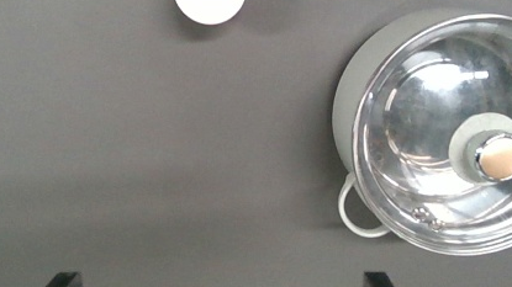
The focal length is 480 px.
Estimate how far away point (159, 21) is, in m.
0.578
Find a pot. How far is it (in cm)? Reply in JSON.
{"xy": [465, 126], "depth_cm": 42.6}
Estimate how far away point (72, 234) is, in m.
0.645
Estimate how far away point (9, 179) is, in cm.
62.8
